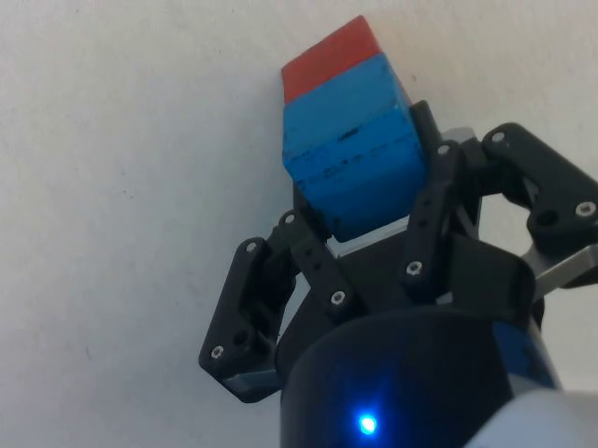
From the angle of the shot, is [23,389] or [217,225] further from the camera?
[23,389]

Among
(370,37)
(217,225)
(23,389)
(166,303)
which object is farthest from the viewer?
(23,389)

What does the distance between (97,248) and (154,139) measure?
0.089m

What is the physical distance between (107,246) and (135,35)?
13.8 cm

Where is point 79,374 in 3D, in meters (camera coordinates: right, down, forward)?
(-0.166, 0.106, 0.431)

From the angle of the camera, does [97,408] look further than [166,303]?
Yes

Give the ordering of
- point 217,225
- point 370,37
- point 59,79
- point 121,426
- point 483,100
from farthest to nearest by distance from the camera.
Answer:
point 121,426 > point 217,225 > point 483,100 > point 59,79 > point 370,37

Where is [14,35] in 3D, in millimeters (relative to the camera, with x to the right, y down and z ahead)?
(-139, -97, 278)

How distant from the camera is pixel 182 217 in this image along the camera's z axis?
1.152 ft

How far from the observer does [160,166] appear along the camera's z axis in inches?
12.91

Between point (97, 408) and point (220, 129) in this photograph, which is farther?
point (97, 408)

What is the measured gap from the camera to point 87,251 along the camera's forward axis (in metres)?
0.361

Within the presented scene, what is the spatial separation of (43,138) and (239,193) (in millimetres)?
111

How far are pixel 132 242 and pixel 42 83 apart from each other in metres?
0.109

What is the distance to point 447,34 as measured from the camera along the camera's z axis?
0.294 meters

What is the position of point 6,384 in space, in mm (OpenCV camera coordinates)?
(-222, 113, 431)

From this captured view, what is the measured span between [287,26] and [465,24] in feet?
0.299

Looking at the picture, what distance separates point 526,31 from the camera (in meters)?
0.297

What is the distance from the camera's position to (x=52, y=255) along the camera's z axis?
360 mm

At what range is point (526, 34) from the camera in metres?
0.298

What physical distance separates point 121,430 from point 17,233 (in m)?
0.210

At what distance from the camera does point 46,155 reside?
1.044 ft

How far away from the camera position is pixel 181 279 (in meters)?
0.382
